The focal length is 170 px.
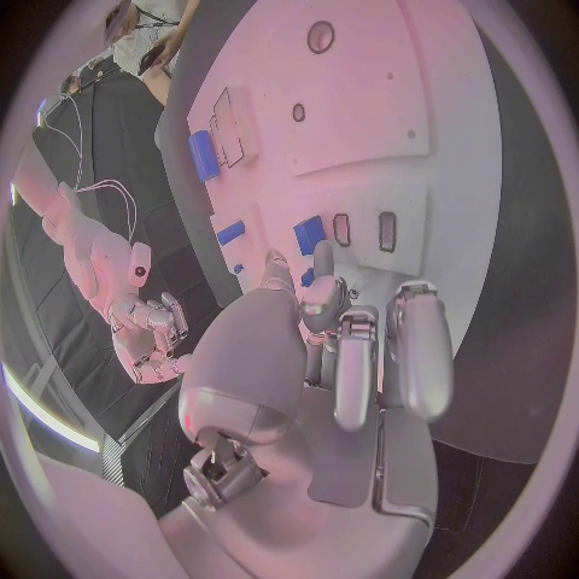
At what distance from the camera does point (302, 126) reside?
0.104 m

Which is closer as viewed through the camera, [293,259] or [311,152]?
[311,152]

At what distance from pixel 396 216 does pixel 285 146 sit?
0.342 feet

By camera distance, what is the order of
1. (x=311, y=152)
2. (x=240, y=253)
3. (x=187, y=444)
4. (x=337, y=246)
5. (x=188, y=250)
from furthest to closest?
(x=188, y=250) > (x=187, y=444) > (x=240, y=253) > (x=337, y=246) > (x=311, y=152)

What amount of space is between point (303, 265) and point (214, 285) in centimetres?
49.7

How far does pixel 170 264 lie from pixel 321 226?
1133mm

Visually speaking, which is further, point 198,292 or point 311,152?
point 198,292

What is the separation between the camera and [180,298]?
100.4 cm

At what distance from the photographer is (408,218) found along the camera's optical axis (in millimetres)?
87

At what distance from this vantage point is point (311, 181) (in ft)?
0.424

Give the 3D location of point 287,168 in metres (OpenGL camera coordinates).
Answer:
(-0.004, 0.093, -0.138)

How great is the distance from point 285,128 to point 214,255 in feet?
1.234

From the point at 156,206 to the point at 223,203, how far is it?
2.989ft

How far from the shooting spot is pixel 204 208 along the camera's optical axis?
1.083 feet

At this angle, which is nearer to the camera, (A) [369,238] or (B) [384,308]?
(A) [369,238]

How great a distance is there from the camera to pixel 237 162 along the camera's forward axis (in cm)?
15.3

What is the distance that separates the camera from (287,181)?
0.479 feet

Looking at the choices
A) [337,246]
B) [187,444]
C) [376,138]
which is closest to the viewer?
[376,138]

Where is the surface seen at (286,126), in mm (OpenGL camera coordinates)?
(-5, 113, -113)

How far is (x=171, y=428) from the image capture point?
691 mm

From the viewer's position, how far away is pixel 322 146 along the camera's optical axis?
0.103 m

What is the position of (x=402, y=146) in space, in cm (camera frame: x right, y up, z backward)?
(6.6, 6.9, -6.9)

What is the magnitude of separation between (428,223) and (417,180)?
0.024m
